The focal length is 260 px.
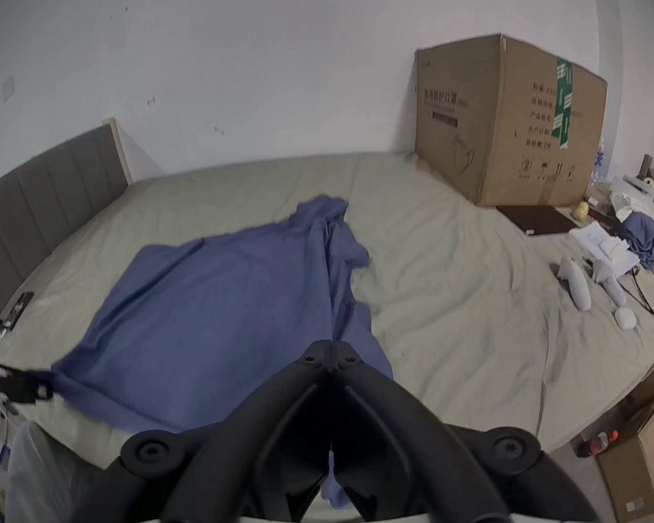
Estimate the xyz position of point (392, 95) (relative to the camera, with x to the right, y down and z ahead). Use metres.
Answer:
(0.296, -0.739, 0.975)

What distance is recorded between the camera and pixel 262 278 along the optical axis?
47.1cm

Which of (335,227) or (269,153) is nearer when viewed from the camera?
(335,227)

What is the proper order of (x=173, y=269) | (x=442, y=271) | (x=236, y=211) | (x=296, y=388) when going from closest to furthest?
(x=296, y=388), (x=442, y=271), (x=173, y=269), (x=236, y=211)

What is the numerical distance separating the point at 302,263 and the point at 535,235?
1.942 feet

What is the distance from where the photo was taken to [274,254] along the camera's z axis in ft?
1.71

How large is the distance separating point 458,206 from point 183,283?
2.324 ft

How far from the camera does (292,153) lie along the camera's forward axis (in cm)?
112.7

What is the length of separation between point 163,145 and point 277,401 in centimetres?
139.7

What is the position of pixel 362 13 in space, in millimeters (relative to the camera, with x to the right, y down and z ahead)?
(151, -1023, 734)

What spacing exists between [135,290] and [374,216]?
1.859ft

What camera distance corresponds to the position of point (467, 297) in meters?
0.40

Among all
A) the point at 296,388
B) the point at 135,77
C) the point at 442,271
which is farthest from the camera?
the point at 135,77

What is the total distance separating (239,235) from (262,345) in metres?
0.31

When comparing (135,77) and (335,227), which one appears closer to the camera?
(335,227)

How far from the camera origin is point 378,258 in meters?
0.50

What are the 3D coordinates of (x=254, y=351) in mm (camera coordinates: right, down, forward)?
(-101, 128, 346)

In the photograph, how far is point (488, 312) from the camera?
37.3 centimetres

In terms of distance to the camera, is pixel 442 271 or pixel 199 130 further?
pixel 199 130

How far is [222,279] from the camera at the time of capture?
18.61 inches

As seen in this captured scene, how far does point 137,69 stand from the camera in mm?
774

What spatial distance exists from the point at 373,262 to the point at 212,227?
426 millimetres

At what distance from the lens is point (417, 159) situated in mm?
1008
